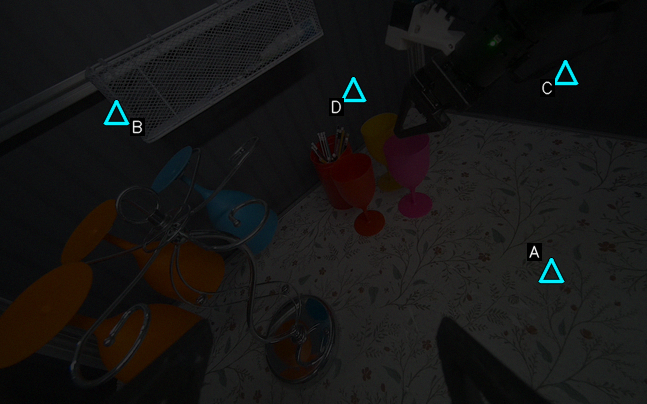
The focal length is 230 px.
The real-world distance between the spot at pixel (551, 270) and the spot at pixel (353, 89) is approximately sixty-two centimetres.
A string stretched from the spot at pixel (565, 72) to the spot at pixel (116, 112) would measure ninety-seven centimetres.
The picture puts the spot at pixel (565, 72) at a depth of fifty-two centimetres.
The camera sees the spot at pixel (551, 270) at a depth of thirty-six centimetres.
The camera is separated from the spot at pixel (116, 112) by forty-four centimetres.
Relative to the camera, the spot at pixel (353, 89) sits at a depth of seventy-one centimetres.
